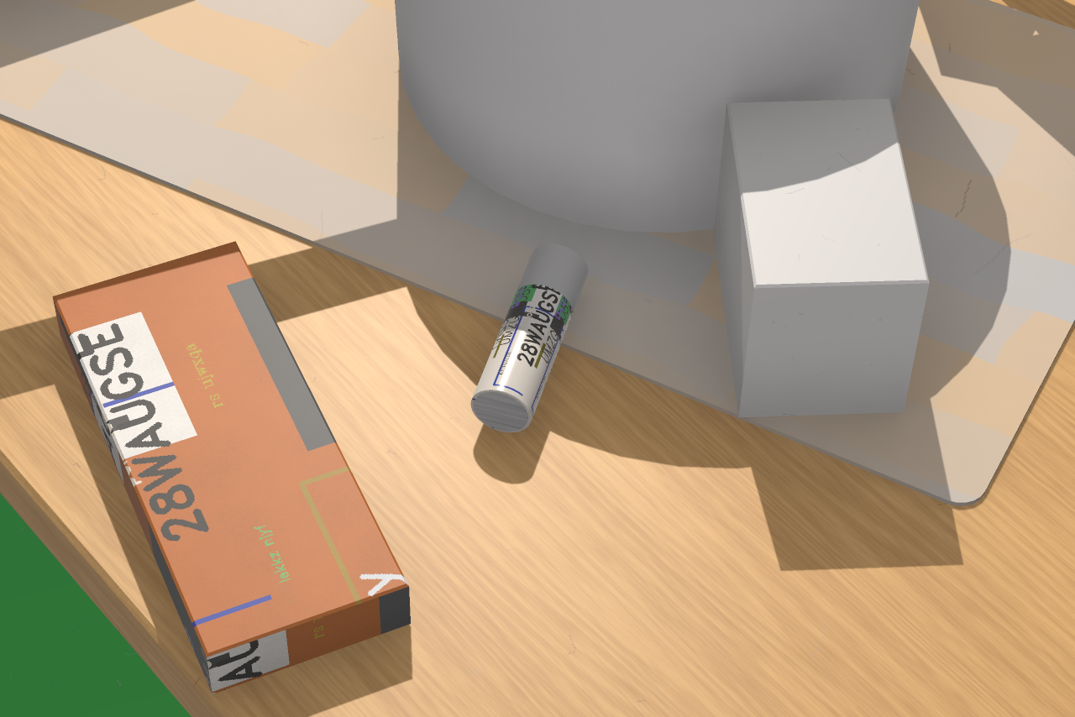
* **real distance the battery @ <530, 338> to the surface at <642, 154>:** 81 millimetres.
* **the box @ <818, 258> distance from viewpoint:** 779 millimetres.
* **the surface at <596, 364> camera depth:** 838 millimetres.
* **straight-line distance the box @ <818, 258> to the surface at <412, 105>:** 203 millimetres.
* **the battery @ <530, 338> depth:** 815 millimetres.
* **the surface at <1019, 452> z-depth:** 815 millimetres.
* **depth reading for the surface at <412, 105>:** 915 millimetres.
